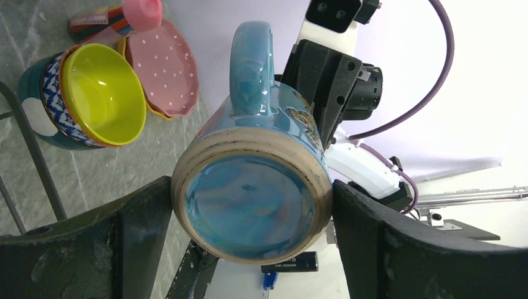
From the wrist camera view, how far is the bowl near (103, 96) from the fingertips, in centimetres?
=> Estimated at 28.6 centimetres.
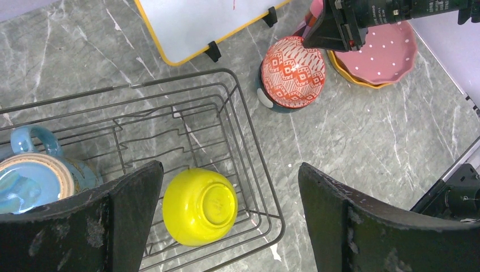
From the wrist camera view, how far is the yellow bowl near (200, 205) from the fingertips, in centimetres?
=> Estimated at 17.9 centimetres.
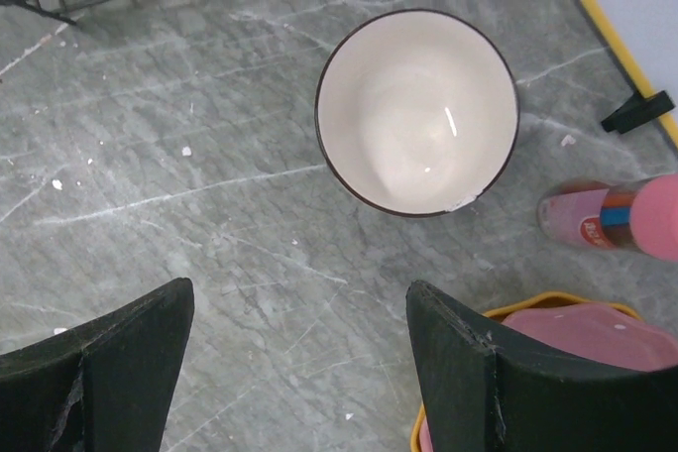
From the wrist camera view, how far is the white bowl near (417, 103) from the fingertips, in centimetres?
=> Estimated at 19.1 centimetres.
